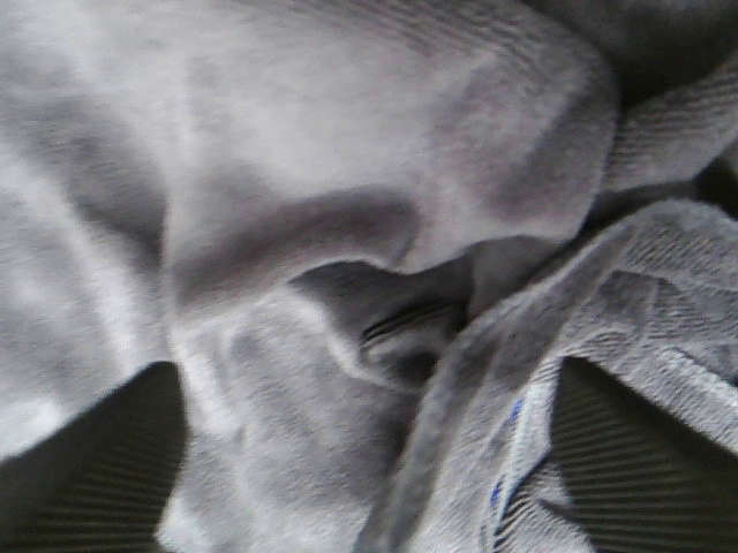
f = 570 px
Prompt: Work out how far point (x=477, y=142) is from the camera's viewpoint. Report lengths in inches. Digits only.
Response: 4.3

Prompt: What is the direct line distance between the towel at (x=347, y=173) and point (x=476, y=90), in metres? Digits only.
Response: 0.035

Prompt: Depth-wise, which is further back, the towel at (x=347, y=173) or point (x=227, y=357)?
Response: point (x=227, y=357)

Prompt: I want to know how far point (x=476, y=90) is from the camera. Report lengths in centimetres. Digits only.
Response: 10.5

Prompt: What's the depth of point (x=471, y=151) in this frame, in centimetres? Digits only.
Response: 11.1

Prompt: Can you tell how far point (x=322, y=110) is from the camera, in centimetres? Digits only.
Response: 11.6

